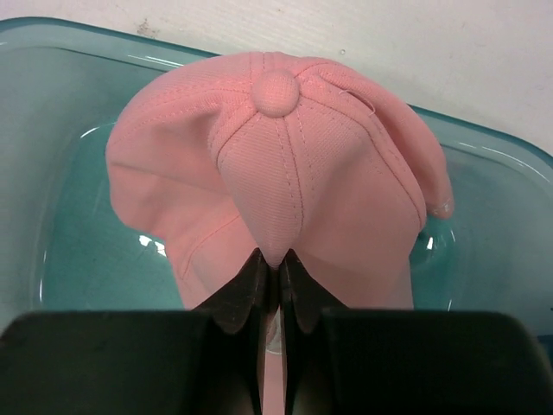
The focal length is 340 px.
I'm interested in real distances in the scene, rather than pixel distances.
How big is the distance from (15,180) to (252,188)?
204 mm

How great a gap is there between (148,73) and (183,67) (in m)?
0.050

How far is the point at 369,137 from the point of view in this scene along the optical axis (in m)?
0.125

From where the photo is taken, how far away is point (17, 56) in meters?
0.171

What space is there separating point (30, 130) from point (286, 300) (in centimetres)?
22.3

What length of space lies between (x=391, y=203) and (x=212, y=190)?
3.20 inches

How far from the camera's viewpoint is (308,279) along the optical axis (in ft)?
0.335

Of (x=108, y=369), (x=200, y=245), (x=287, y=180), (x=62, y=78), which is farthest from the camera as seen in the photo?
(x=62, y=78)

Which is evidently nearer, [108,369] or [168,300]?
[108,369]

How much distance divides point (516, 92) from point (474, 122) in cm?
3.4

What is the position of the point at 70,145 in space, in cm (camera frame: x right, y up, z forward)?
(-15.0, 4.4, 24.7)

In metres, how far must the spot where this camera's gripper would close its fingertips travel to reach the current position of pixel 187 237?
0.051

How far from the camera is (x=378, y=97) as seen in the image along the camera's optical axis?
128 millimetres

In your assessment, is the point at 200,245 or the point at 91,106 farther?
the point at 91,106

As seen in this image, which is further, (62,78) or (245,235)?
(62,78)

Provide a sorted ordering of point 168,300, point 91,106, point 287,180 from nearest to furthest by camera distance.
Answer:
point 287,180 → point 91,106 → point 168,300

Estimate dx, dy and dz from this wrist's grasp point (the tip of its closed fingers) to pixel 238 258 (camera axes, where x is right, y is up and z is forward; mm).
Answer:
(-14, -5, 7)

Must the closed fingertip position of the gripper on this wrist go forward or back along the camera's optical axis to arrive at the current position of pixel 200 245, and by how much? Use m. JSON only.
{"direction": "forward", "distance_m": 0.020}

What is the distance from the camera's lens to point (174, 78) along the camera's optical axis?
5.13 inches

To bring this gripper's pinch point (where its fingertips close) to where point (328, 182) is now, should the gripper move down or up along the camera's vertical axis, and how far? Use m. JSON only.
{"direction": "up", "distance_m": 0.027}

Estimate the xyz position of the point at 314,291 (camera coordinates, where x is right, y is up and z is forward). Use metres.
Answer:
(0.011, -0.023, 0.092)

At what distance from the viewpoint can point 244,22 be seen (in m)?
0.239

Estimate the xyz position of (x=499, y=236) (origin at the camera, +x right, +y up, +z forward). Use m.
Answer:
(0.143, -0.019, 0.213)

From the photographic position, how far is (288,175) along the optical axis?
115mm

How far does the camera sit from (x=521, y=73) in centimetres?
23.2

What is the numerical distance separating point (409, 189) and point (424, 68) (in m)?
0.137

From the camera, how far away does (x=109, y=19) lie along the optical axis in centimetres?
24.4
